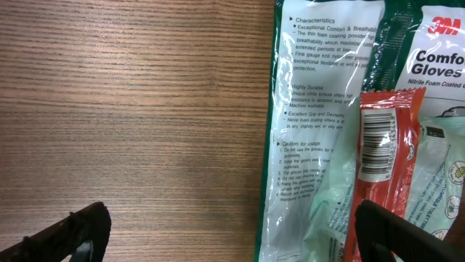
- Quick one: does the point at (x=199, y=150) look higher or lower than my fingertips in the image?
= higher
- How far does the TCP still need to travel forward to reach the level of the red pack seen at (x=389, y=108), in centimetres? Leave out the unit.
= 2.3
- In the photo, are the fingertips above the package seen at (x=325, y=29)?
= no
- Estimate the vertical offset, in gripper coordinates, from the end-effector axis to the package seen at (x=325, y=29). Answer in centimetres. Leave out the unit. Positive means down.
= -6.6
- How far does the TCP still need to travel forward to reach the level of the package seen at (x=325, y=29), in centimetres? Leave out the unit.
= 6.4
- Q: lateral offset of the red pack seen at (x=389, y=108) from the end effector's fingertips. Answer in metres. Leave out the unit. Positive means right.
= 0.067
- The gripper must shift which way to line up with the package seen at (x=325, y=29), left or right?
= right
